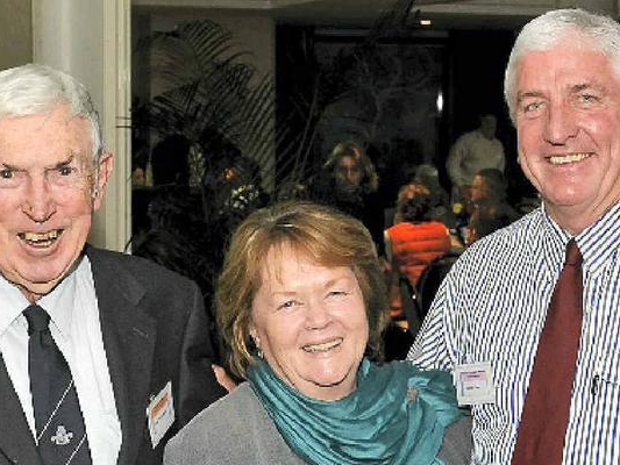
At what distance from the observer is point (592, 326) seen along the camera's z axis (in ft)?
8.95

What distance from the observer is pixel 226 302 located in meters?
2.80

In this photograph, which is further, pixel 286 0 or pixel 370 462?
pixel 286 0

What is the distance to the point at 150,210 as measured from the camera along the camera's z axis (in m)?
5.32

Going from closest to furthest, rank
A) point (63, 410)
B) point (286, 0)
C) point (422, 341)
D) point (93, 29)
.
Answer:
1. point (63, 410)
2. point (422, 341)
3. point (93, 29)
4. point (286, 0)

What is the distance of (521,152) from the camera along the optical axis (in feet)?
9.26

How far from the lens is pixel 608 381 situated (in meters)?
2.65

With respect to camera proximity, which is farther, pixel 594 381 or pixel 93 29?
pixel 93 29

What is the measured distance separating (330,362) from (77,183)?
0.64m

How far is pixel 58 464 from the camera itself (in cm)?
252

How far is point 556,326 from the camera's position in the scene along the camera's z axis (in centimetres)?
276

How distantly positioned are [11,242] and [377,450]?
87cm

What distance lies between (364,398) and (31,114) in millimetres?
926

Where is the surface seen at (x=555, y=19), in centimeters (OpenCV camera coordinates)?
(53, -47, 282)

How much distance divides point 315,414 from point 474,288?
569 millimetres

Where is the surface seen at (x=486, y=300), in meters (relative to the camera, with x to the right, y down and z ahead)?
(0.41, 0.16, 2.98)

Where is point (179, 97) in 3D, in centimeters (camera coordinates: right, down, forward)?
(-55, -57, 539)

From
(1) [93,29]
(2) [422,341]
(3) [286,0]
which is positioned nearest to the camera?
(2) [422,341]

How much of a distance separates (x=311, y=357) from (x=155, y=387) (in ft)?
1.19

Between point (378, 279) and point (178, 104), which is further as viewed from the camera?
point (178, 104)

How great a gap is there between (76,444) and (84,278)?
40 cm

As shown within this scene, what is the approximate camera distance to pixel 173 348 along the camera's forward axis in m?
2.89

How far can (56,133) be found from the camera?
2497 mm
